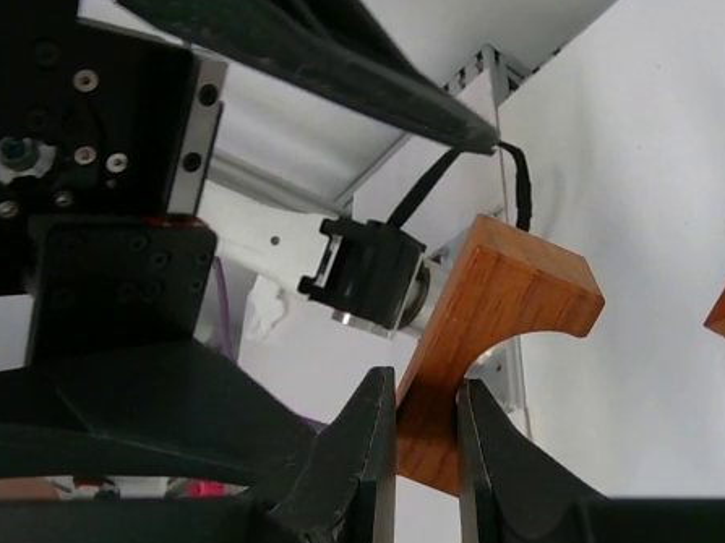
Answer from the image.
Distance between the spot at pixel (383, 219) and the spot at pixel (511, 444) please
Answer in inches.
27.2
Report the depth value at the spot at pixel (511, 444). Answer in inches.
3.8
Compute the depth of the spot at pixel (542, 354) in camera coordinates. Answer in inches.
19.2
